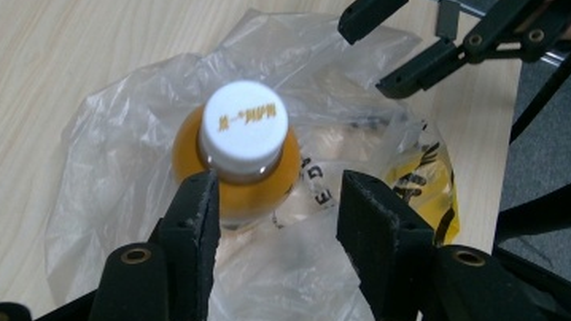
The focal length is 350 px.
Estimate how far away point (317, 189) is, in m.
0.272
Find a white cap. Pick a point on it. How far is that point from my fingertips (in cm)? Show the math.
Where the fingertips would meet: pixel (279, 199), depth ≈ 11.4 cm
White cap: pixel (244, 126), depth ≈ 11.7 cm
Ahead = object depth - fingertip depth = 11.7 - 11.4 = 0.3 cm
Right of the fingertips ≈ -1.2 cm
Down from the fingertips ≈ -2.4 cm
Total distance = sqrt(ahead^2 + right^2 + down^2) = sqrt(0.3^2 + (-1.2)^2 + (-2.4)^2) = 2.7 cm
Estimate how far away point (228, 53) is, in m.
0.239
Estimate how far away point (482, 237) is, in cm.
29.4
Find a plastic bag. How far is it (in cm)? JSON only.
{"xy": [360, 134], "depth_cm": 29.6}
